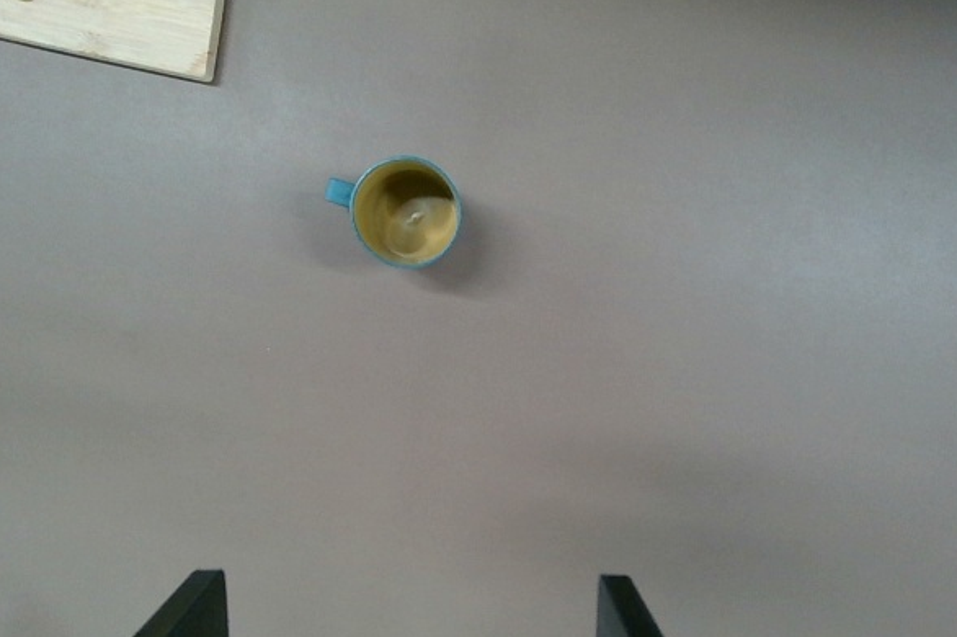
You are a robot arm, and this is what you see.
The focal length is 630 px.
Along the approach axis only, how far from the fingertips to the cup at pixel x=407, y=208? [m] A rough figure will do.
Approx. 0.41 metres.
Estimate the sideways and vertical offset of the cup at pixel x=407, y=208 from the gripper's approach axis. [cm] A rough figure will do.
The alignment correction needed for the cup at pixel x=407, y=208 in the gripper's own frame is 3 centimetres to the left and 15 centimetres up.
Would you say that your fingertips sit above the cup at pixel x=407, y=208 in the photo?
No.
